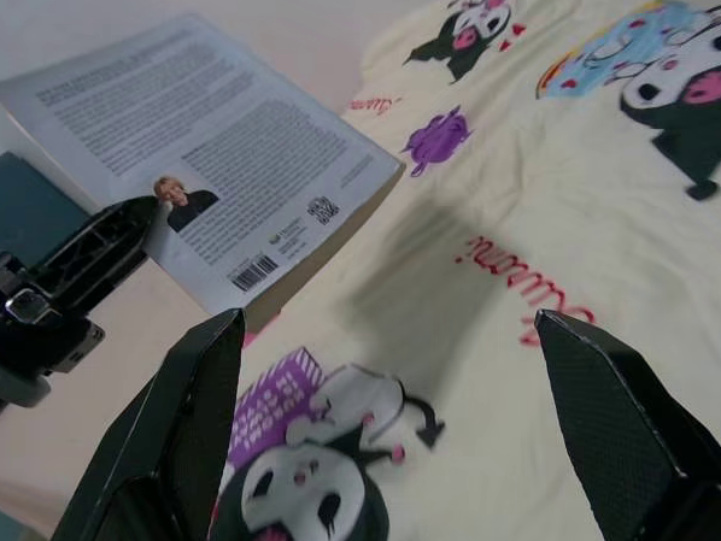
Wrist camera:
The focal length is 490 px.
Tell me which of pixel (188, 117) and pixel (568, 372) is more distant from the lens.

Pixel (188, 117)

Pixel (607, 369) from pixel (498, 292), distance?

~270 millimeters

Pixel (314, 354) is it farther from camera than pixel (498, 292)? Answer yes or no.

Yes

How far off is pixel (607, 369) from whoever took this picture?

~84 millimeters

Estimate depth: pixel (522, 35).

~649 millimeters

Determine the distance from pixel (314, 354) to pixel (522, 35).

~514 millimeters

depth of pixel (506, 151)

~470 millimeters

